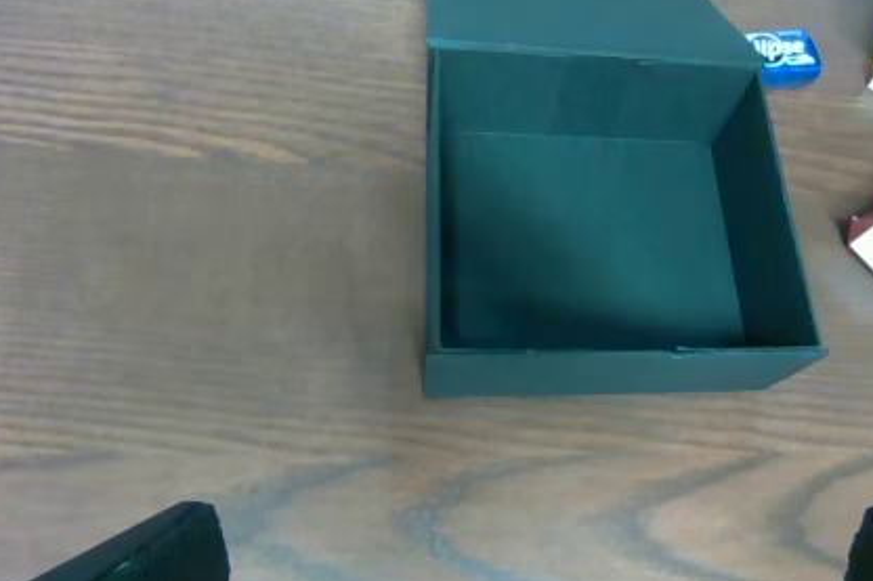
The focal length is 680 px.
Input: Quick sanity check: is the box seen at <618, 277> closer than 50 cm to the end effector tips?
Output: yes
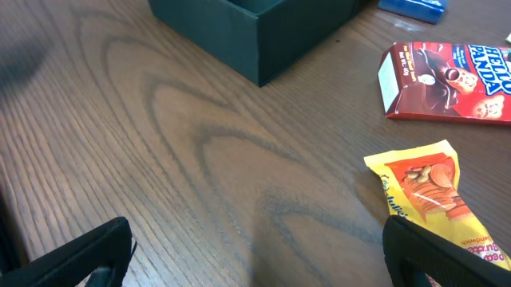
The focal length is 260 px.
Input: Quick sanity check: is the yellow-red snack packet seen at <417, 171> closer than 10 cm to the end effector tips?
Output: no
